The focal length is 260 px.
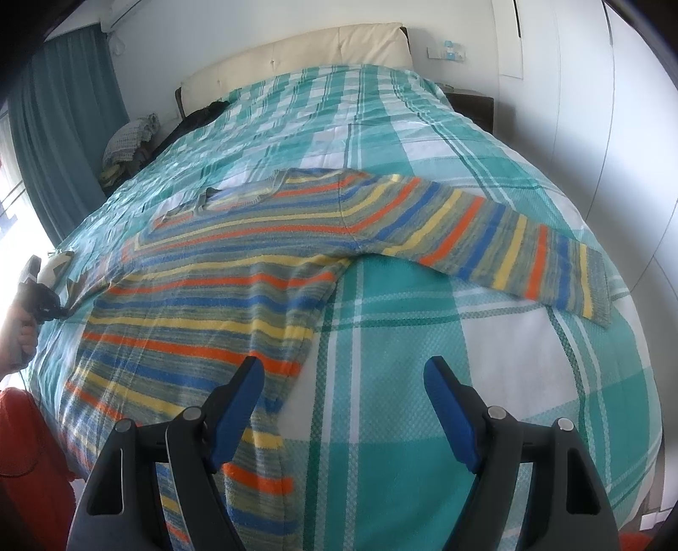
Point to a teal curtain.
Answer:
(64, 119)

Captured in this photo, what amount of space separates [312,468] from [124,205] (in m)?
0.95

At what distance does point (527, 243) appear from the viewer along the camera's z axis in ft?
0.64

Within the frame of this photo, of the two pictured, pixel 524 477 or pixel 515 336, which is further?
pixel 515 336

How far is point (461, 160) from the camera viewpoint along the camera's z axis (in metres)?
0.31

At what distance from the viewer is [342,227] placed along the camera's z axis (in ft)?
0.85

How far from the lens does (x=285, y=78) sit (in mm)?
1131

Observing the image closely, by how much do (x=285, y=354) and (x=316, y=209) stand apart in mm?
182

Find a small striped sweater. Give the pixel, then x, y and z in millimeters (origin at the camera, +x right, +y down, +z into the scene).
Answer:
(254, 263), at (-85, -28, 248)

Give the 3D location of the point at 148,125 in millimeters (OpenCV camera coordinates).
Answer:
(-1676, -1446, 1454)

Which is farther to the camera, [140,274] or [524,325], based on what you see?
[140,274]

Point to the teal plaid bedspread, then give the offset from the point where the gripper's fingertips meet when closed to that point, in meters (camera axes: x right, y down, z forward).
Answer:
(509, 382), offset (0.103, 0.020, 0.002)

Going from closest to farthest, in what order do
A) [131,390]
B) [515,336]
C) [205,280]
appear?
[515,336] < [131,390] < [205,280]

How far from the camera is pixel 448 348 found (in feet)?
0.52

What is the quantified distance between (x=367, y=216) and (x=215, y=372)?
204 mm

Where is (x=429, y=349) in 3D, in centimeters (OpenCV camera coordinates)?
(5.7, 3.7, 16.0)

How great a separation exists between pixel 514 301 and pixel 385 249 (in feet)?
0.38

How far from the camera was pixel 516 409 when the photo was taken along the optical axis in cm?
12.0

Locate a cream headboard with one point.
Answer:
(297, 51)

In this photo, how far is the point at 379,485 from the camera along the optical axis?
11.5 cm

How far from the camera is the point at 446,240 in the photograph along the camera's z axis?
0.712 ft
